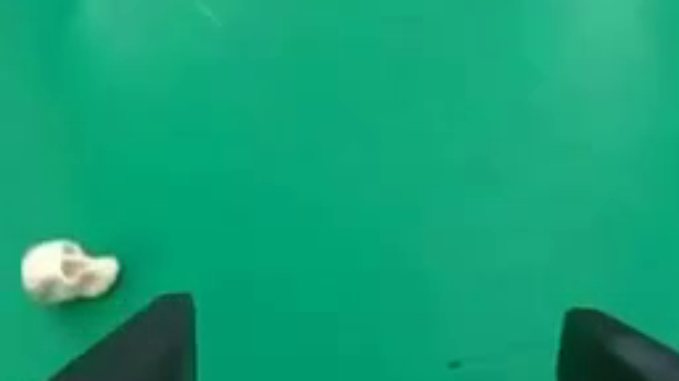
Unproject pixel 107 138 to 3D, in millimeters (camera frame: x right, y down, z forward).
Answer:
(-59, -13, 216)

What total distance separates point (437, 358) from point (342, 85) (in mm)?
74

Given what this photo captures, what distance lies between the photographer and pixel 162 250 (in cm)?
19.4

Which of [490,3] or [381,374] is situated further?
[490,3]

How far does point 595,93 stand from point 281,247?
3.12 inches

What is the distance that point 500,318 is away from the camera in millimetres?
173

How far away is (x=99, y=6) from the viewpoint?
24.4cm

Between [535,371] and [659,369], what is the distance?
0.265ft

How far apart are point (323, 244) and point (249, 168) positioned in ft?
0.094

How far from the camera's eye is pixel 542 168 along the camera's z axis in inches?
7.48

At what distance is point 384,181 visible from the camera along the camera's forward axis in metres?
0.195

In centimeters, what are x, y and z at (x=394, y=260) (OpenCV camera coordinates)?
(1.2, 1.5, 18.4)

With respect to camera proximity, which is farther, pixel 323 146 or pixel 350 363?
pixel 323 146

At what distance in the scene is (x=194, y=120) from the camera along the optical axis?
0.214 metres

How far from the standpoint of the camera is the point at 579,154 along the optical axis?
0.190 meters

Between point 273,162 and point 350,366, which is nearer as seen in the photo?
point 350,366

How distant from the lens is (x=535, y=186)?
18.8 cm

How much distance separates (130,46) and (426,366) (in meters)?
0.122

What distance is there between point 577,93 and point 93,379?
5.76 inches

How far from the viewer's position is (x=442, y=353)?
0.559 feet

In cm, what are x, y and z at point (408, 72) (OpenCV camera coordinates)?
(1.6, -2.9, 21.1)
